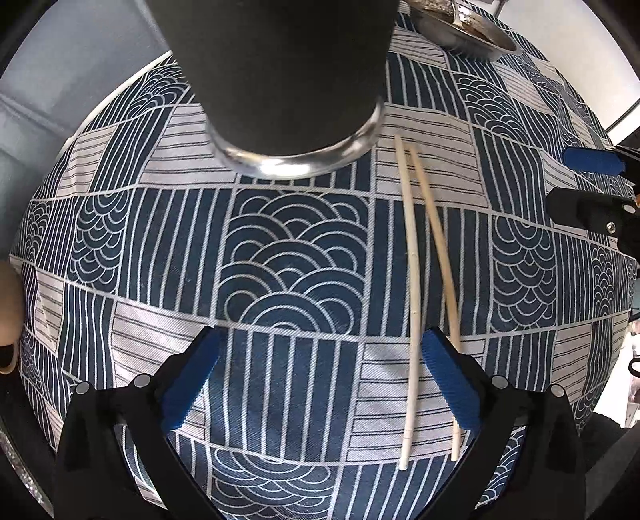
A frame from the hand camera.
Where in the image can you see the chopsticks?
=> (413,280)
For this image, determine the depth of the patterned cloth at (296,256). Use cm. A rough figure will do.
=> 12
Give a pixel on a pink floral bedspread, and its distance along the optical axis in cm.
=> No pink floral bedspread in view
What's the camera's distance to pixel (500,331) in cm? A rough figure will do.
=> 11
